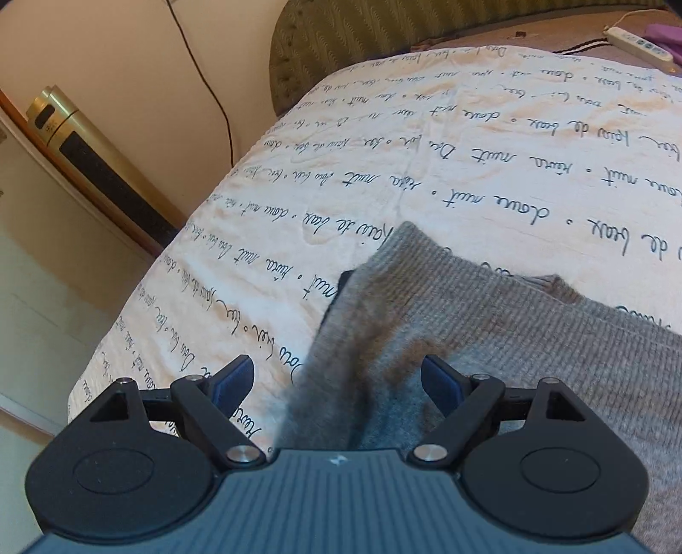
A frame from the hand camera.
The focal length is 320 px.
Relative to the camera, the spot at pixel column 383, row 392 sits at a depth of 18.4 centimeters.
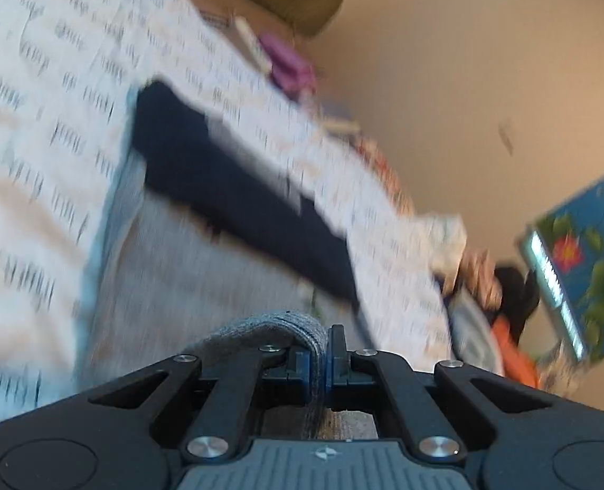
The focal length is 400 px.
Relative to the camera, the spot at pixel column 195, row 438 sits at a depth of 6.3 centimeters.
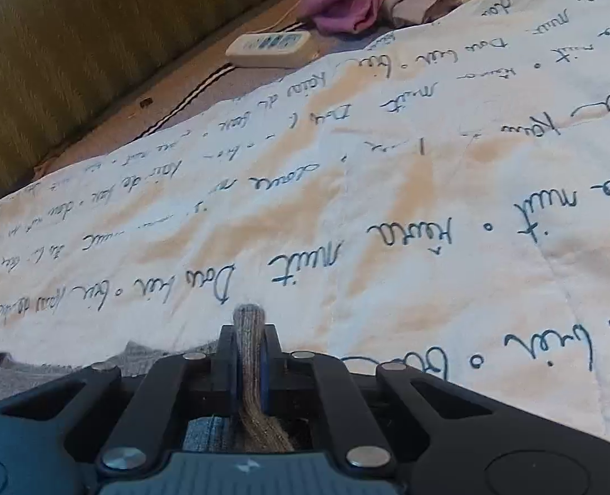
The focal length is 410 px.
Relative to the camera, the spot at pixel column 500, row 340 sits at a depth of 14.4 centimeters.
